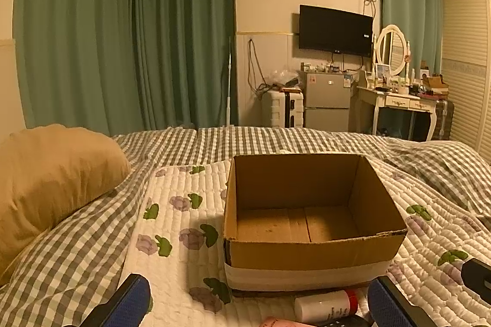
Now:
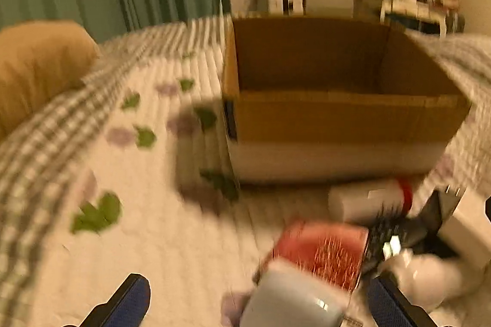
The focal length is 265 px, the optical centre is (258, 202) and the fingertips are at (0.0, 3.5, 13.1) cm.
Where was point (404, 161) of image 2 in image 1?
[353, 276]
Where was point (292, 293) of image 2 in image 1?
out of view
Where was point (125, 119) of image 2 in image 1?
[148, 227]
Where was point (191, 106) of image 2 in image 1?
[198, 221]
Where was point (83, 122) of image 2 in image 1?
[117, 227]
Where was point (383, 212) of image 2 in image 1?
[333, 313]
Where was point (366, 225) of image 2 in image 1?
[318, 324]
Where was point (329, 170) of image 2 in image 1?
[296, 284]
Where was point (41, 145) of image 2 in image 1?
[87, 241]
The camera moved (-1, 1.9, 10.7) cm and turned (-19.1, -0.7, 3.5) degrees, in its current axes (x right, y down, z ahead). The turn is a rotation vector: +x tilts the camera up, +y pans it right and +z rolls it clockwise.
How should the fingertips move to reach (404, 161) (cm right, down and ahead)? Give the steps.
Match in image 1: (353, 276)
Lens distortion: too large to triangulate
Depth by eye ≈ 21.9 cm
Right of the camera ≈ 13.7 cm
Down from the camera ≈ -3.8 cm
Offset = (right, down, depth) − fingertips = (13.7, -3.8, 21.9) − (0.0, 3.5, 13.1) = (13.7, -7.3, 8.8) cm
Between the fingers? no
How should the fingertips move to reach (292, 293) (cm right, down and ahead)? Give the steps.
Match in image 1: out of view, so can't triangulate
Depth by eye ≈ 12.7 cm
Right of the camera ≈ 1.7 cm
Down from the camera ≈ 4.6 cm
Offset = (right, down, depth) − fingertips = (1.7, 4.6, 12.7) − (0.0, 3.5, 13.1) = (1.7, 1.1, -0.4) cm
Between the fingers? yes
